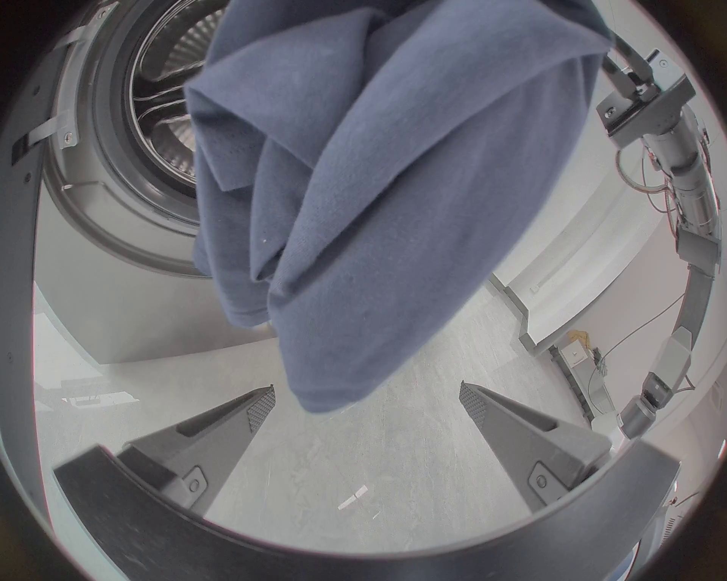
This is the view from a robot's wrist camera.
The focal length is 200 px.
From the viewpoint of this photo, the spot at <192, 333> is 26.9 cm away.
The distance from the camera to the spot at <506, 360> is 100.4 cm.
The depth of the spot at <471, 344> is 91.5 cm.
